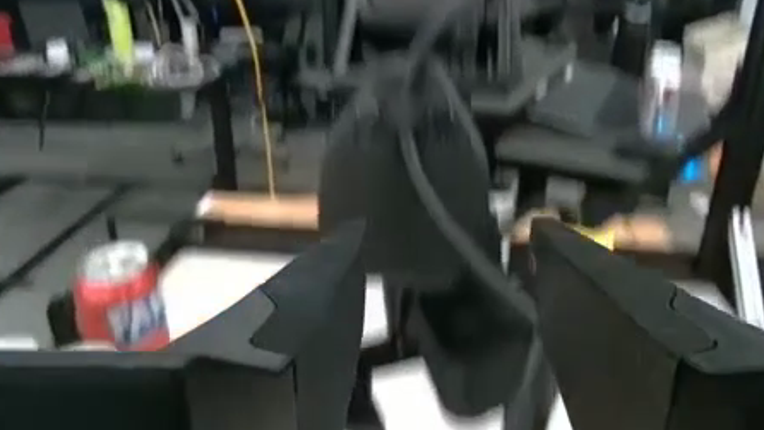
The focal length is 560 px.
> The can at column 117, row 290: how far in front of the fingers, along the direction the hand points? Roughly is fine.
26 centimeters
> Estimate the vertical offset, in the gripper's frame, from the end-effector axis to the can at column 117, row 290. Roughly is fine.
19 centimeters down
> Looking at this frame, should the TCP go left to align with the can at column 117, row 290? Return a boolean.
true
